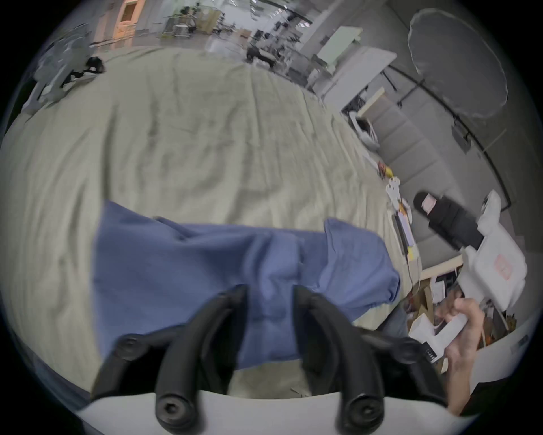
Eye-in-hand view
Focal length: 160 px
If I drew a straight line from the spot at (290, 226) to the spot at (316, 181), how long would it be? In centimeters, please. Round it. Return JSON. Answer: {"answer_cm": 14}
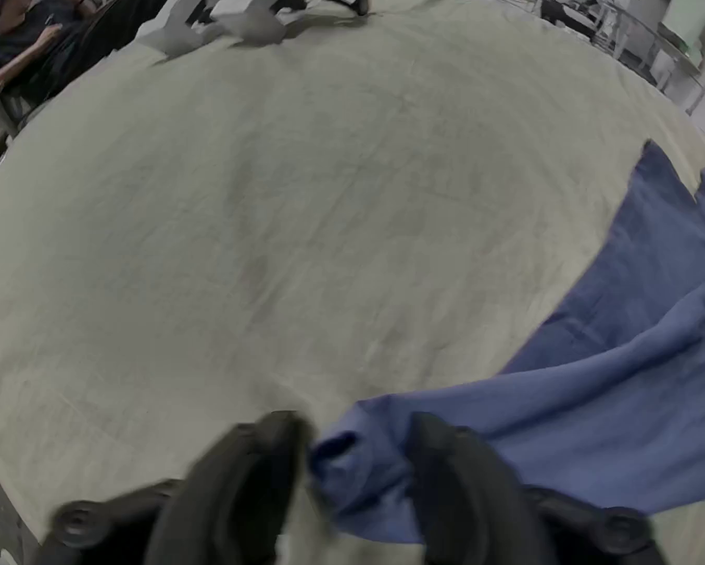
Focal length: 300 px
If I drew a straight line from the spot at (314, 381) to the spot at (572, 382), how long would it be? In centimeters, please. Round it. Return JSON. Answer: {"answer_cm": 12}
